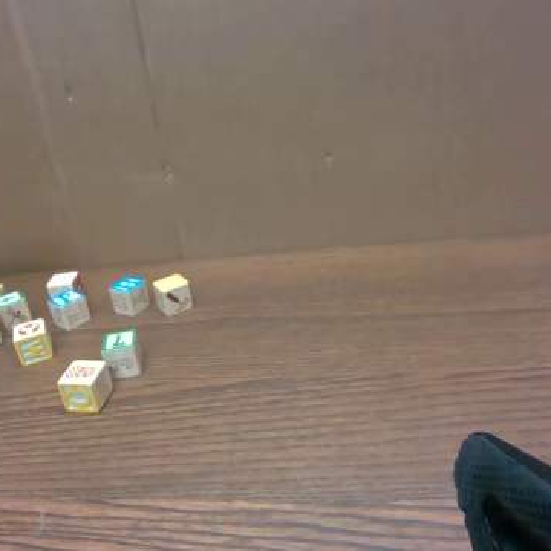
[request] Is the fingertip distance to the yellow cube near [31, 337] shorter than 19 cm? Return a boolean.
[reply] False
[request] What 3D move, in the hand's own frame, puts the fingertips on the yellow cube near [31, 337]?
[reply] Left 18.0 cm, down 18.0 cm and forward 33.0 cm
